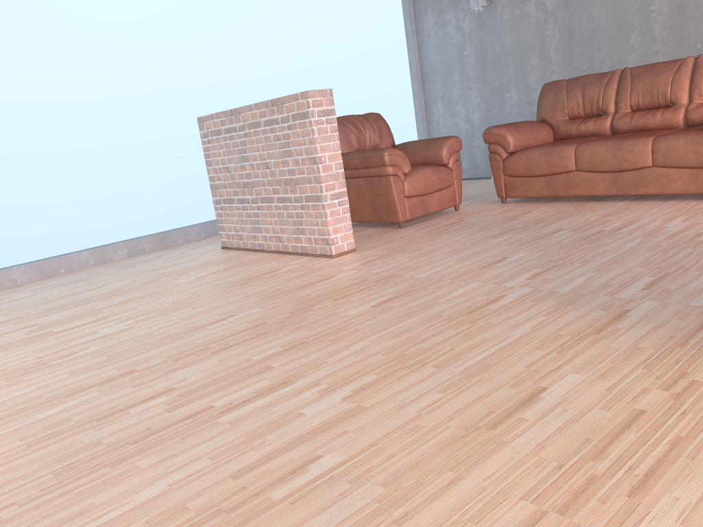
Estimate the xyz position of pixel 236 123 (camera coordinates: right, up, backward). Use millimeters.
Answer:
(-826, 1008, -4372)

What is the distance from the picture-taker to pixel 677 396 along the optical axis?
5.08 ft

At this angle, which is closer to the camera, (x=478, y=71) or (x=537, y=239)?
(x=537, y=239)

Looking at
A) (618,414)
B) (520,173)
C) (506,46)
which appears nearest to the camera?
(618,414)

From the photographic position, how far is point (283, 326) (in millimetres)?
2636

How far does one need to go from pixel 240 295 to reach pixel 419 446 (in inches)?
78.2

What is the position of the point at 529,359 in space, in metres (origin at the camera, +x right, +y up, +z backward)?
(0.56, -0.30, -1.91)

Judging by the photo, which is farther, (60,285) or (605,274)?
(60,285)

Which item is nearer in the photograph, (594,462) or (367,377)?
(594,462)

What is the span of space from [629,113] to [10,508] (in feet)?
16.0

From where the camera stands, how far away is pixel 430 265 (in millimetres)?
3353

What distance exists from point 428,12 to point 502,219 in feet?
13.0

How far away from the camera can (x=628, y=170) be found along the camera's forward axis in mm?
4328

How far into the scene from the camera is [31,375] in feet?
8.10

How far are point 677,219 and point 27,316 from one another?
385 cm

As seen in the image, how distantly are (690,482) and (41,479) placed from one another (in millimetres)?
1549

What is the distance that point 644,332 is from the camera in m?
1.99

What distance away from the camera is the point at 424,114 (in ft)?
25.3

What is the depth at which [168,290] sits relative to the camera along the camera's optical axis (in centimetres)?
369

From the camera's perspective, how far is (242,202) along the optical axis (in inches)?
180

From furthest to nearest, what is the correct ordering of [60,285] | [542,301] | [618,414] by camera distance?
[60,285], [542,301], [618,414]

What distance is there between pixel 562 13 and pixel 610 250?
3.98 m

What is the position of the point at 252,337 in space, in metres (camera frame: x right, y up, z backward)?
(-0.41, -0.31, -2.54)
